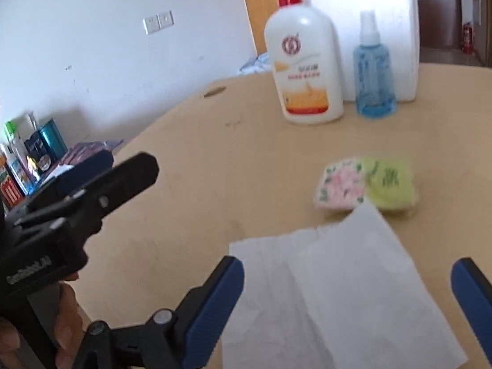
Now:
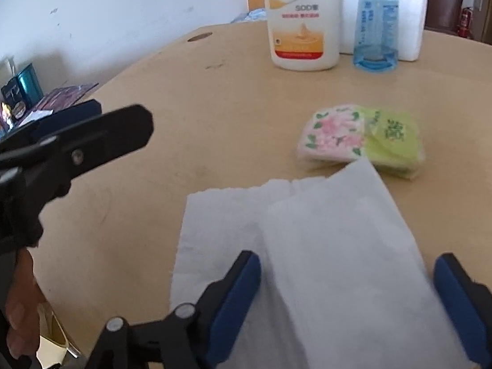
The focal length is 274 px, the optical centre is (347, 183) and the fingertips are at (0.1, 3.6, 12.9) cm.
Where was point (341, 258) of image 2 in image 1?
[352, 288]
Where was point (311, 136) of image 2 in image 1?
[323, 191]
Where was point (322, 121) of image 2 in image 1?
[331, 175]
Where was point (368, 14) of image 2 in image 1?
[364, 64]
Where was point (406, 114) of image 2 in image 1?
[403, 158]
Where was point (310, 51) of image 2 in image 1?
[316, 106]
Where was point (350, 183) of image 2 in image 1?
[358, 224]
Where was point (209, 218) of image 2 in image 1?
[249, 263]
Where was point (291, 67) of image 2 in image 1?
[302, 122]
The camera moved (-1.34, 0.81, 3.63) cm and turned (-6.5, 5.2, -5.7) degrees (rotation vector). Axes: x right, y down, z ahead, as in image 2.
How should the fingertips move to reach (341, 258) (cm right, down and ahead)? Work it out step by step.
Same point in image 1: (352, 288)
Lens distortion: small
Without the rotation = (352, 288) rotated by (6.5, -5.2, 5.7) degrees = (319, 253)
Disparity in x = 319 − 341 = -22 px
Pixels from centre = 319 − 347 = -28 px
Depth = (focal length × move right − pixels from centre × move ahead) / disparity = (274 × (-1.34) − (-28) × 3.63) / (-22) = (-367.16 − (-101.64)) / (-22) = -265.52 / (-22) = 12.1 cm
Right of the camera = (x − centre x) × depth / focal length = (341 − 347) × 12.1 / 274 = -0.3 cm
Down from the camera = (y − centre y) × depth / focal length = (258 − 183) × 12.1 / 274 = 3.3 cm
Offset = (right, down, depth) − fingertips = (-0.3, 3.3, 12.1) − (0.1, 3.6, 12.9) = (-0.4, -0.3, -0.8) cm
Would the fingertips close on that exact spot? yes
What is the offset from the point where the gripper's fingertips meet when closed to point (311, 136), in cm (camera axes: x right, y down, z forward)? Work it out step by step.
Same point in image 1: (323, 191)
Lens distortion: small
Without the rotation = (323, 191) rotated by (6.5, -5.2, 5.7) degrees = (298, 156)
Disparity in y = 156 − 136 = 20 px
Pixels from centre = 156 − 183 = -27 px
Depth = (focal length × move down − pixels from centre × move ahead) / disparity = (274 × 0.81 − (-27) × 3.63) / 20 = (221.94 − (-98.01)) / 20 = 319.95 / 20 = 16.0 cm
Right of the camera = (x − centre x) × depth / focal length = (311 − 347) × 16.0 / 274 = -2.1 cm
Down from the camera = (y − centre y) × depth / focal length = (136 − 183) × 16.0 / 274 = -2.7 cm
Offset = (right, down, depth) − fingertips = (-2.1, -2.7, 16.0) − (0.1, 3.6, 12.9) = (-2.2, -6.3, 3.1) cm
Would the fingertips close on that exact spot? no
